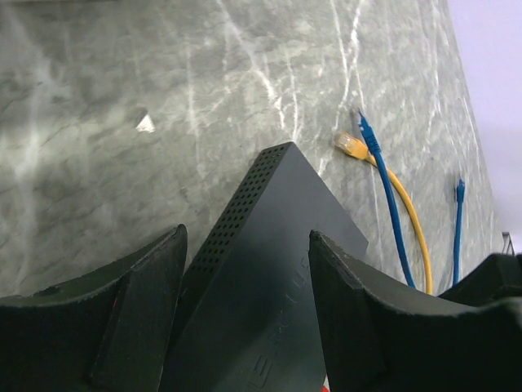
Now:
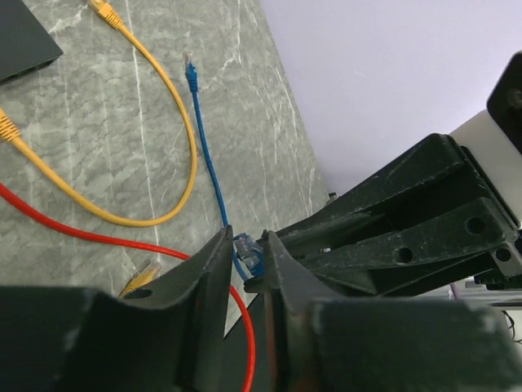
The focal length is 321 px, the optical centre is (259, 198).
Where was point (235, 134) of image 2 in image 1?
[440, 212]
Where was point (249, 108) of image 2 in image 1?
[447, 169]
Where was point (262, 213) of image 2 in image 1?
hidden
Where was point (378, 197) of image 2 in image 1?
moved
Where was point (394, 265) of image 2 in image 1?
out of view
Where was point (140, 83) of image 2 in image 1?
[377, 198]
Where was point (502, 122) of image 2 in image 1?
moved
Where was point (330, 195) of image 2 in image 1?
[503, 237]
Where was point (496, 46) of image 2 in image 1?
out of view
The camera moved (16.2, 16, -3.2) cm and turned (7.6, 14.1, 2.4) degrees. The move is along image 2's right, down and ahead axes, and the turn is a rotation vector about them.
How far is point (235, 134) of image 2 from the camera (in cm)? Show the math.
Same point in image 1: (440, 212)
Lens distortion: small
Corrected for the turn = (440, 212) rotated by (-7.6, -14.1, -2.4) degrees = (350, 246)
Disparity in x = 350 - 235 = 115 px
Pixels from centre = 350 - 259 = 91 px
Depth = (focal length * move right - pixels from centre * move ahead) / disparity = (321 * 16.2 - 91 * (-3.2)) / 115 = (5200.2 - (-291.2)) / 115 = 5491.4 / 115 = 47.8 cm
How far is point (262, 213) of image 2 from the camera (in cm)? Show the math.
Same point in image 1: hidden, so can't triangulate
Depth: about 48.4 cm
